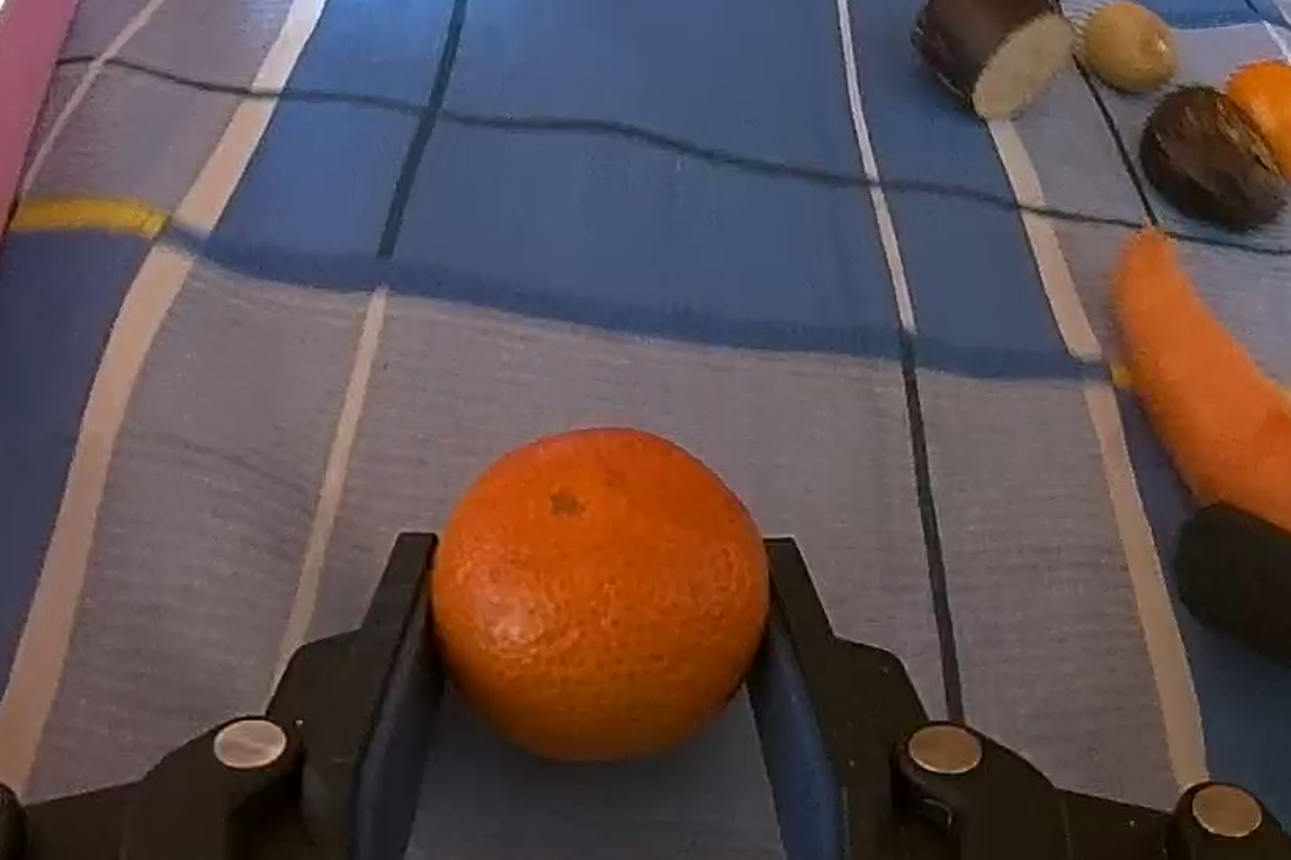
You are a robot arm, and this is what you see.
**Question:** Tell me how wide the tangerine is.
**Answer:** About 1.4 in across.

**Question:** Could you tell me how far apart the tangerine at (x=596, y=589) and the blue plaid bedspread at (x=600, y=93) really are?
**Answer:** My estimate is 5.1 in.

**Question:** Which one is more distant from the lens: the tangerine or the blue plaid bedspread?
**Answer:** The blue plaid bedspread is farther.

